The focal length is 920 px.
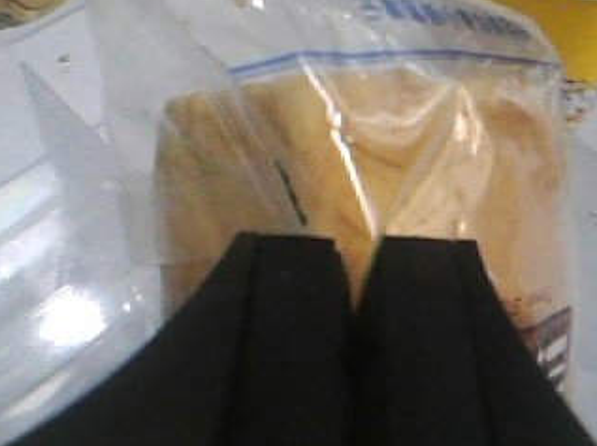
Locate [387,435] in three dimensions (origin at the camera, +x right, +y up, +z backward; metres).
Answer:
(0.007, -0.017, -0.080)

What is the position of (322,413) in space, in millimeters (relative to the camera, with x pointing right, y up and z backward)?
(2, -17, -85)

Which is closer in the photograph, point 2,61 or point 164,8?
point 164,8

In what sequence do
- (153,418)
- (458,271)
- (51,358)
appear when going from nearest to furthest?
(153,418)
(458,271)
(51,358)

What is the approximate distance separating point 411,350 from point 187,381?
0.070 feet

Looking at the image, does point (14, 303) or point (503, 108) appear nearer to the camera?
point (503, 108)

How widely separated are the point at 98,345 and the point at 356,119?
34.1 cm

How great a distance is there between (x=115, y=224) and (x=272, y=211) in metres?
0.365

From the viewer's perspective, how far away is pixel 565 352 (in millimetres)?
175

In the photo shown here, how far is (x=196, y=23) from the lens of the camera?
0.164 m

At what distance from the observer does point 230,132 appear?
15.0 cm

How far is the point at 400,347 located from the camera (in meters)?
0.091

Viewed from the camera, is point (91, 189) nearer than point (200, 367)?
No

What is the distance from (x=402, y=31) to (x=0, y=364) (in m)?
0.344

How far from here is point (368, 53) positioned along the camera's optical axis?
15.8 cm

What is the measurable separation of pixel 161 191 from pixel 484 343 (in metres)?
0.084

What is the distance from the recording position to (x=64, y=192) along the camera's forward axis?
505mm

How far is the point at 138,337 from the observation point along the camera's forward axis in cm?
46.6

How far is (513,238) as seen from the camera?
154mm

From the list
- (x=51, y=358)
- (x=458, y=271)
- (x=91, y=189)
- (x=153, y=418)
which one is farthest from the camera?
(x=91, y=189)

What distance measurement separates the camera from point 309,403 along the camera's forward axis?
8.6cm

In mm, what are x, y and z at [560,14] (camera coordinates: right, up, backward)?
(108, 86, -369)

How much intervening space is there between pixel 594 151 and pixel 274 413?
489 millimetres
